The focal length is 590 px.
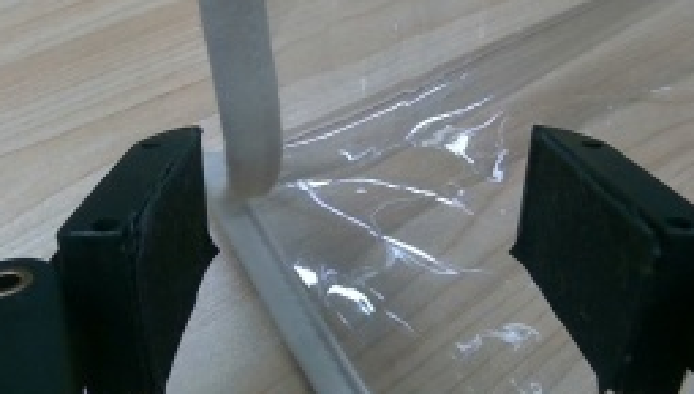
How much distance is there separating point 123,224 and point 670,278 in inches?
2.75

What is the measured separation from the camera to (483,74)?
19.7cm

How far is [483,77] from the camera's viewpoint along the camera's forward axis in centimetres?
19.6

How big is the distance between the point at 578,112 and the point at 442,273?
7.5 centimetres

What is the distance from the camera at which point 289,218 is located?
0.166 meters

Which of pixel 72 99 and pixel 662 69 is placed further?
pixel 662 69

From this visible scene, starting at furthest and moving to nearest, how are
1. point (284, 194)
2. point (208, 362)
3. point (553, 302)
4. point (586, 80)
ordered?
point (586, 80), point (284, 194), point (208, 362), point (553, 302)

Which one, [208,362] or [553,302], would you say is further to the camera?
[208,362]

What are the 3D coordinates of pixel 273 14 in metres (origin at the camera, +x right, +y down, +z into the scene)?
(-0.025, -0.062, 0.201)

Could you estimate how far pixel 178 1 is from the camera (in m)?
0.201

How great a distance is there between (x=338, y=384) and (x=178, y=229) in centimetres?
7.4

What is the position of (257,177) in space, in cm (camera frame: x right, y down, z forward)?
(-2.4, -0.5, 15.9)

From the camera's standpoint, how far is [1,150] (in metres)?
0.167

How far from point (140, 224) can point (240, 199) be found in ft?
0.295

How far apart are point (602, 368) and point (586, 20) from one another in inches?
6.33

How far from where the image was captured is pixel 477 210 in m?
0.173

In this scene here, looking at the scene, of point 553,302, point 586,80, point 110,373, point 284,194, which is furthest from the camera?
point 586,80

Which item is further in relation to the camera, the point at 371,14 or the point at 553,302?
the point at 371,14

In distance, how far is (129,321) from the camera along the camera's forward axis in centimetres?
7.6

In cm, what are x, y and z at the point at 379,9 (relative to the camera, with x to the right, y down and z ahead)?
(1.1, -6.6, 20.6)

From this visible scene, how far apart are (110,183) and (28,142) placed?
104 mm

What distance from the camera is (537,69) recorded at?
0.655ft

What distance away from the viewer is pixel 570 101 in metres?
0.195
